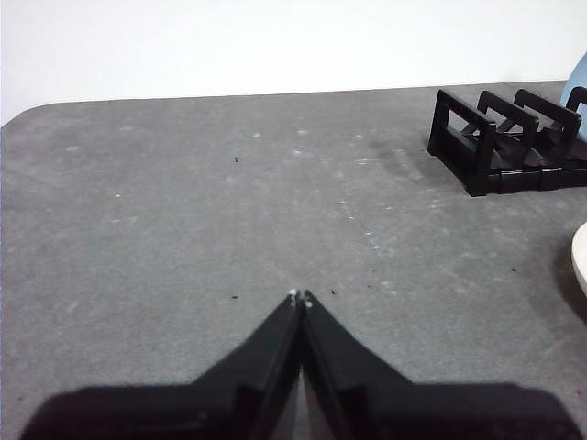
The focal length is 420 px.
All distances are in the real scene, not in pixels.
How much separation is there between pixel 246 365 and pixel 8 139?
0.617 meters

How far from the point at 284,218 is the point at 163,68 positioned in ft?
1.421

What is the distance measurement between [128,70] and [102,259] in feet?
1.472

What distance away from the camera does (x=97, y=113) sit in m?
0.646

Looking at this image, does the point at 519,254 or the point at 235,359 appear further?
the point at 519,254

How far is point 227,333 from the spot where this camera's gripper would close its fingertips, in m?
0.159

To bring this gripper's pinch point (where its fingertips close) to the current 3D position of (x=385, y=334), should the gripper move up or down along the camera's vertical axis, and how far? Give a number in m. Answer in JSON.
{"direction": "down", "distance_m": 0.048}

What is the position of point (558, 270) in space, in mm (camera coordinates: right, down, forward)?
(203, 40, 330)

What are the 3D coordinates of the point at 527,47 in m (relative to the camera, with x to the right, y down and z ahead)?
(0.413, -0.315, 0.759)

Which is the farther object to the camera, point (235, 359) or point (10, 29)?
point (10, 29)

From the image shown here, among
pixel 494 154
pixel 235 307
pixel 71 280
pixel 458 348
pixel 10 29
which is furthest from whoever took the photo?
pixel 10 29

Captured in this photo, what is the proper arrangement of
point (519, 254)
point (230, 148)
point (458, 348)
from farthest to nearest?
point (230, 148), point (519, 254), point (458, 348)

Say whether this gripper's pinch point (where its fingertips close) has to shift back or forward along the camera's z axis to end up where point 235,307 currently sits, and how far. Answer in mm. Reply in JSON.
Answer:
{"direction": "forward", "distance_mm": 163}

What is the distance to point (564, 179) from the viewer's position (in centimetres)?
43.7

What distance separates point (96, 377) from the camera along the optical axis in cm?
24.8

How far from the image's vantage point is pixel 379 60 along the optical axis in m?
0.730

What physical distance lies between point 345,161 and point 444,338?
0.273 meters

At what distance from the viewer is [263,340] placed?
0.096 metres

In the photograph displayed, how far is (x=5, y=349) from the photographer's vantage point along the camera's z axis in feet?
0.868

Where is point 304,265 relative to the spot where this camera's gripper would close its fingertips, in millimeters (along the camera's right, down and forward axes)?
(4, 9, 202)

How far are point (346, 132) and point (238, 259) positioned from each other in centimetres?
30.4

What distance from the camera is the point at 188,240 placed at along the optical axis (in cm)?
36.3

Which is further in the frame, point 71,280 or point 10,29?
point 10,29

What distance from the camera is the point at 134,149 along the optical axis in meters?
0.526

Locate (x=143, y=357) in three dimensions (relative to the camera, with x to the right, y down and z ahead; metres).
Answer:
(-0.097, 0.085, 0.260)

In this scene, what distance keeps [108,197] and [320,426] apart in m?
0.393

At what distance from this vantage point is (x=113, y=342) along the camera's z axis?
270mm
